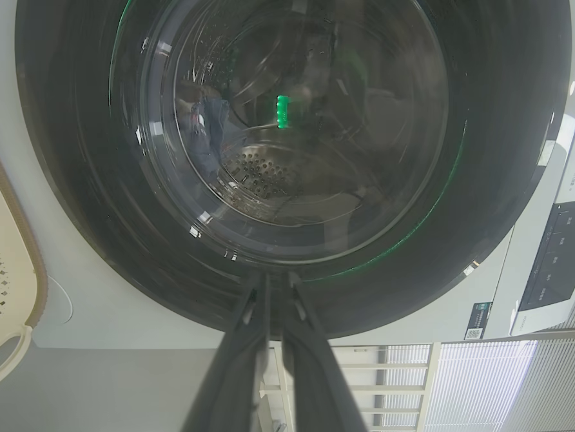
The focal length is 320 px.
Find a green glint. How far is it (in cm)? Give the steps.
Pixel: (281, 97)
Edge pixels: (282, 128), (283, 95)
Size in the image = √((283 - 282)² + (128 - 95)²) = 33 px
Physical size ≈ 3.5 cm
Depth = focal length × physical size / size in the image = 320 × 3.5 / 33 = 33.9 cm
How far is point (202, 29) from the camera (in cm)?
32.1
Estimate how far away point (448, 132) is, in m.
0.31
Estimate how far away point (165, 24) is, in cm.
30.8
